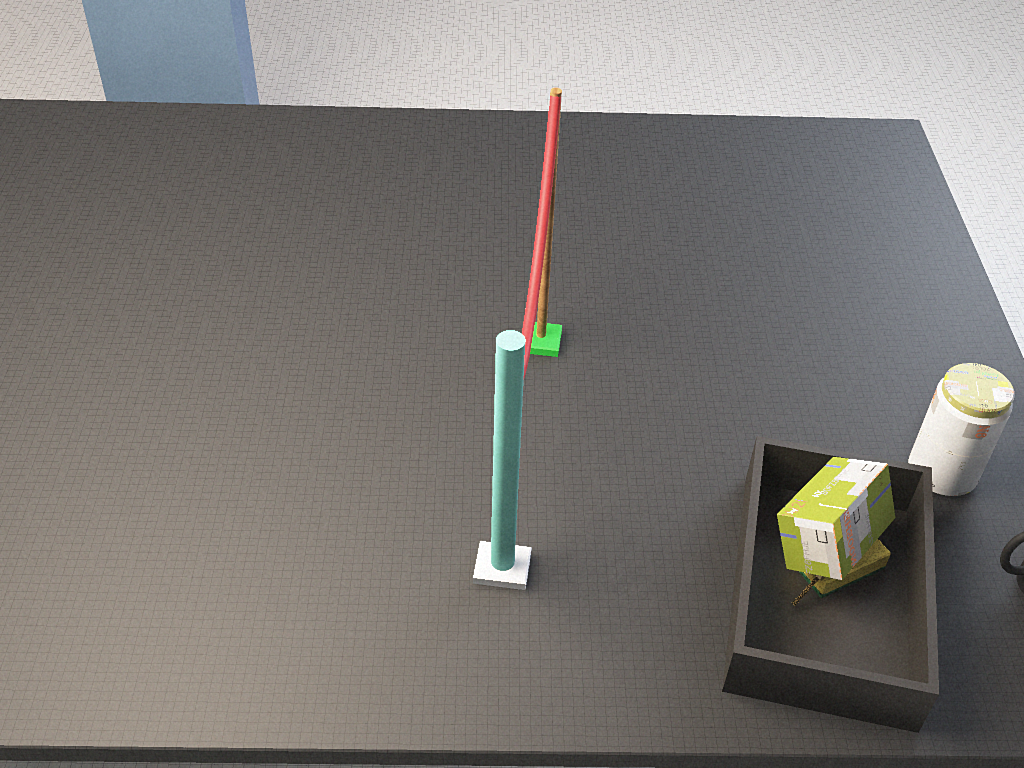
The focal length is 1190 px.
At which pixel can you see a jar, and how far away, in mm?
(963,427), 1349 mm

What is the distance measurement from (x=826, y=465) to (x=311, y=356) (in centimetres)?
67.3

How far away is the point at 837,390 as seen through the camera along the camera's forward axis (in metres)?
1.56

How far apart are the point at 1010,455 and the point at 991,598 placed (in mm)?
231

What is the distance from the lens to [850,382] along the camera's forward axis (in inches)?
61.71

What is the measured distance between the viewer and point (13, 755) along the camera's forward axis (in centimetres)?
118.7

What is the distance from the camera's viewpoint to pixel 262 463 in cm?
144.1

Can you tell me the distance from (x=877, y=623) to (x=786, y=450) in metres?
0.22

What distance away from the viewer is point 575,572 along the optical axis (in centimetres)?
134.1

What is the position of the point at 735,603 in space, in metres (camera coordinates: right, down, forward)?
(0.238, 0.233, 1.268)

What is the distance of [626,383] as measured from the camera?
1.55 m

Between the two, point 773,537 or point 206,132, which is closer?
point 773,537

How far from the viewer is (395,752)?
1.18 metres

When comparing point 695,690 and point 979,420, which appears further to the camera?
point 979,420

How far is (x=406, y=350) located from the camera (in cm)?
158.7

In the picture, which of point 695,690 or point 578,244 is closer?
point 695,690

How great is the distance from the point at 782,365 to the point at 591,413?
27.6 cm

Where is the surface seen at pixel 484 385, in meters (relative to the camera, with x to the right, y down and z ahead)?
(-0.036, 0.002, 1.545)
